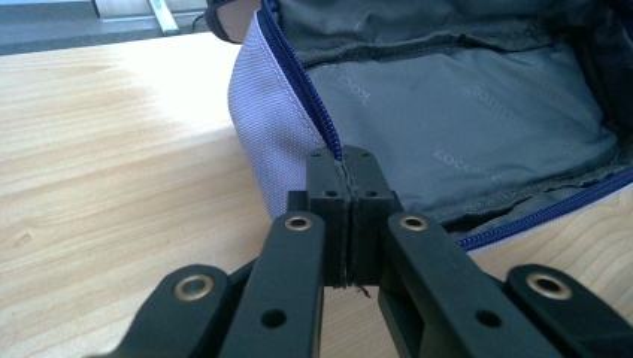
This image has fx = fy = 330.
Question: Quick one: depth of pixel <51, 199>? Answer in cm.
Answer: 21.4

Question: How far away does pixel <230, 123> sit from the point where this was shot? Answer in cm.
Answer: 28.5

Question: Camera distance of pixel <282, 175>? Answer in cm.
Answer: 14.2

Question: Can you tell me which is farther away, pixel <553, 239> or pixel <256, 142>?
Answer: pixel <553, 239>

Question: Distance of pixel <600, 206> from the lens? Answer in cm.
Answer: 30.2

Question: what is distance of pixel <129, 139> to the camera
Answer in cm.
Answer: 25.5

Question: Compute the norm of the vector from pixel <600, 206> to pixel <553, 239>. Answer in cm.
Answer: 8.2

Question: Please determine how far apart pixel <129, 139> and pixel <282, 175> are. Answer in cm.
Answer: 17.7

